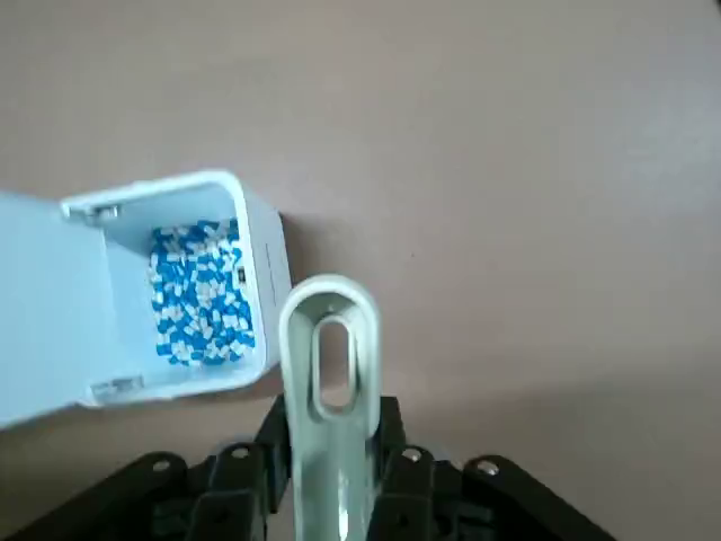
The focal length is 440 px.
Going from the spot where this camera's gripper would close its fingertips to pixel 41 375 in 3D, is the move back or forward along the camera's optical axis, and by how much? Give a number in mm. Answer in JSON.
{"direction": "forward", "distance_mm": 105}

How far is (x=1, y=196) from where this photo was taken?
25.5cm

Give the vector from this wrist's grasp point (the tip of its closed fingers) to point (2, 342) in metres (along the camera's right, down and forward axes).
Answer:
(-0.190, -0.015, 0.083)

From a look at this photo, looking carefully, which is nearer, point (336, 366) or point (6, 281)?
point (6, 281)

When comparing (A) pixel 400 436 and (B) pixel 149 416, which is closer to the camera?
(A) pixel 400 436

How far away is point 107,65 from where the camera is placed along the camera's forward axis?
439mm

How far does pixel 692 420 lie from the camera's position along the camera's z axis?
15.01 inches

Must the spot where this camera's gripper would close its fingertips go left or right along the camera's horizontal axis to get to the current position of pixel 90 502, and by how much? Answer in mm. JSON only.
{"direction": "left", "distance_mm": 48}

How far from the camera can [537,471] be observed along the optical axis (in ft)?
1.283

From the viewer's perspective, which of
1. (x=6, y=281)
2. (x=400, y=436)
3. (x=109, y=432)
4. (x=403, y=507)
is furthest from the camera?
(x=109, y=432)

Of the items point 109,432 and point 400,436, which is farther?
point 109,432

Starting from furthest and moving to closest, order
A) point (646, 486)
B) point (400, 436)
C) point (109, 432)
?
point (109, 432)
point (646, 486)
point (400, 436)

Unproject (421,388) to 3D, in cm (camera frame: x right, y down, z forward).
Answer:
(5.5, 10.3, 40.3)

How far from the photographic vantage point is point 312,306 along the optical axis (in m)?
0.136

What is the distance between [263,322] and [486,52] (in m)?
0.323

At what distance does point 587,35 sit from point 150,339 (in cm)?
49.5

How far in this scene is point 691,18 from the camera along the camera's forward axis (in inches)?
15.45

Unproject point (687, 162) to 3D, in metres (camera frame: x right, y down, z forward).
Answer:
(0.292, -0.102, 0.389)

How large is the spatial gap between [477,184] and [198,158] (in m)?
0.269

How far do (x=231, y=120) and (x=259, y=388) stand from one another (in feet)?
0.858

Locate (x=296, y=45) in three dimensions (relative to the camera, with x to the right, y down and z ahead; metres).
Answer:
(-0.064, -0.224, 0.422)

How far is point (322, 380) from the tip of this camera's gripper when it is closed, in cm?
25.9

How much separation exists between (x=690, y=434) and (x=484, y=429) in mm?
177

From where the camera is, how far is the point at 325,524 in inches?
5.64

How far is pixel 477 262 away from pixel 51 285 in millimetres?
330

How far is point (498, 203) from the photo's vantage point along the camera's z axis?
0.402 m

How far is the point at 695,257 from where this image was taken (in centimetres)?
38.6
